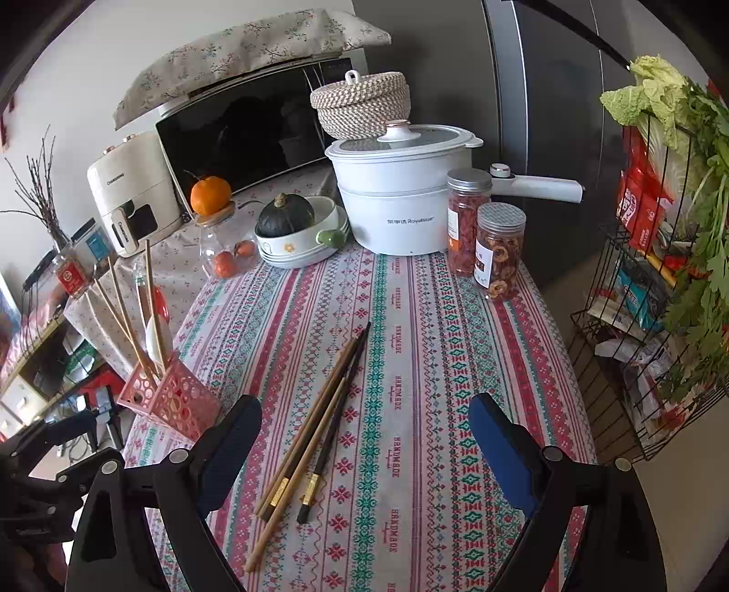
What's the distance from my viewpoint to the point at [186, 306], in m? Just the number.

0.664

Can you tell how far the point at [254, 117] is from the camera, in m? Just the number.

0.439

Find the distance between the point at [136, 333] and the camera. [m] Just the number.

0.598

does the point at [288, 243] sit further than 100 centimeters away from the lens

no

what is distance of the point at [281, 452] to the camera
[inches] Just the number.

10.1

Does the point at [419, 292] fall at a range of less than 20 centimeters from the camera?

no

